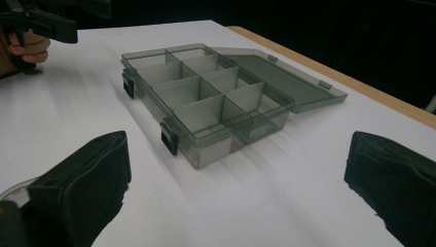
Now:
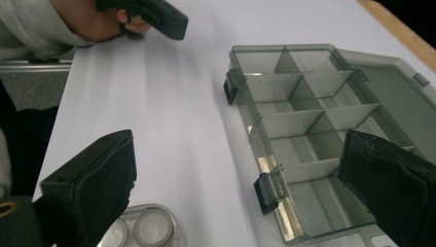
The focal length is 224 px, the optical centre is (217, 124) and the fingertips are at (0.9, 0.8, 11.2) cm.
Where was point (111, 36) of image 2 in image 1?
[4, 74]
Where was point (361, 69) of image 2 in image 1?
[232, 58]
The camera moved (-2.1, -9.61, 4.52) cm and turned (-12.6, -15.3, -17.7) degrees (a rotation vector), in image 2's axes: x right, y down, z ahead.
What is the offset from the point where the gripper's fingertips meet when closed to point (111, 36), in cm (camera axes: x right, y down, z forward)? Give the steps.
Match in image 1: (4, 74)
Lens distortion: small
Without the rotation = (4, 74) rotated by (12.6, 15.3, 17.7) degrees = (111, -17)
Shift in y = -17 - 36 = -53 px
Pixels from centre = -17 - 124 = -141 px
Depth = (focal length * move down - pixels from centre * move ahead) / shift = (224 * (-9.61) - (-141) * 4.52) / (-53) = (-2152.64 - (-637.32)) / (-53) = -1515.32 / (-53) = 28.6 cm
Right of the camera: about -13.6 cm
Down from the camera: about -11.3 cm
Offset = (right, down, depth) - fingertips = (-13.6, -11.3, 28.6) - (0.9, 0.8, 11.2) = (-14.5, -12.1, 17.4) cm
Between the fingers? no
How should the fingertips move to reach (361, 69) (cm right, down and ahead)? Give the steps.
Match in image 1: (232, 58)
Lens distortion: small
Without the rotation = (232, 58) rotated by (12.6, 15.3, 17.7) degrees = (331, 13)
Shift in y = 13 - 69 = -56 px
Pixels from centre = 13 - 124 = -111 px
Depth = (focal length * move down - pixels from centre * move ahead) / shift = (224 * (-9.61) - (-111) * 4.52) / (-56) = (-2152.64 - (-501.72)) / (-56) = -1650.92 / (-56) = 29.5 cm
Right of the camera: about 19.2 cm
Down from the camera: about -7.3 cm
Offset = (right, down, depth) - fingertips = (19.2, -7.3, 29.5) - (0.9, 0.8, 11.2) = (18.3, -8.1, 18.3) cm
Between the fingers? no
